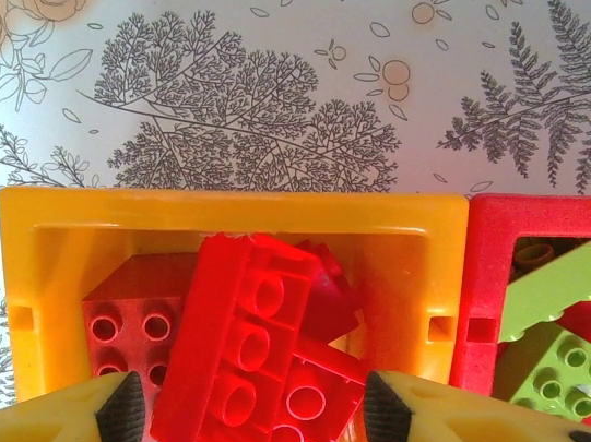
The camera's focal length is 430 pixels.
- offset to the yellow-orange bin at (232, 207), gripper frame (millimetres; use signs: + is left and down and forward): [5, -32, 29]
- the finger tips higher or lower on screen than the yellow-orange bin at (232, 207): lower
